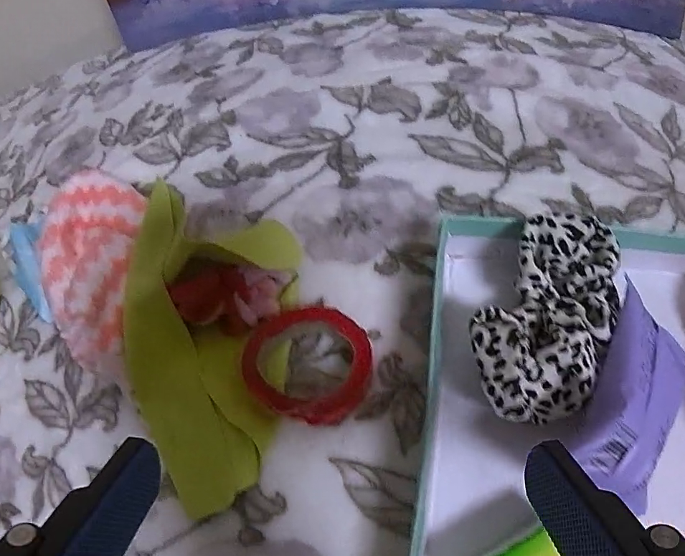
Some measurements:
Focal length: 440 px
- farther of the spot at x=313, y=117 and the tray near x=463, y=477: The spot at x=313, y=117
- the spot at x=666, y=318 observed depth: 18.0 centimeters
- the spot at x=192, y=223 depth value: 26.4 centimeters
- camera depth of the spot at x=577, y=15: 31.9 centimeters
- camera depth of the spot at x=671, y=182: 22.1 centimeters
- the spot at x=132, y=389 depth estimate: 19.5 centimeters
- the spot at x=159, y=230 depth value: 19.3 centimeters
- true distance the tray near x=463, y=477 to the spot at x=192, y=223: 21.1 centimeters
